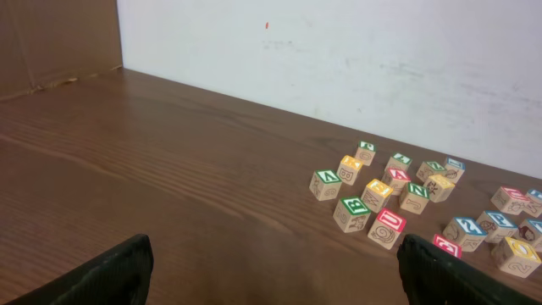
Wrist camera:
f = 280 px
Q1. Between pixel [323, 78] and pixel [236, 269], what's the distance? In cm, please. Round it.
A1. 44 cm

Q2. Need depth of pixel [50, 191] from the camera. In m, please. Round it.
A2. 0.31 m

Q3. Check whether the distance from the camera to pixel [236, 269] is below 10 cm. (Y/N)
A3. N

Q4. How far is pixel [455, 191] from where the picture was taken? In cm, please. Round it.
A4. 46 cm

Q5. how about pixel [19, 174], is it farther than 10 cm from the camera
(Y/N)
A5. Y

